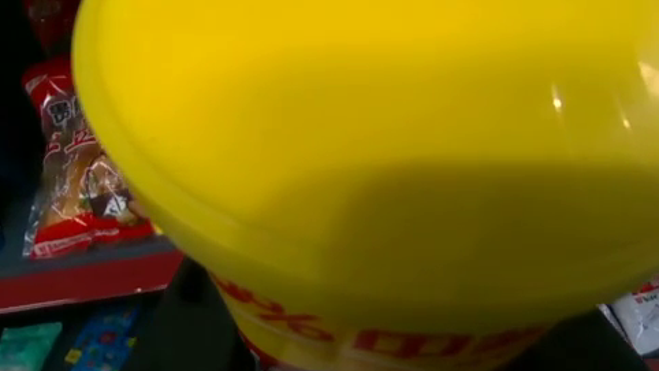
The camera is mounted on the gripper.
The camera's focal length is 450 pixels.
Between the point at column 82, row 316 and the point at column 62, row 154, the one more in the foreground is the point at column 62, row 154.
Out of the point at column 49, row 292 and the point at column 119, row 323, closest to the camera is the point at column 49, row 292.
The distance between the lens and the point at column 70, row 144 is 0.468 m.
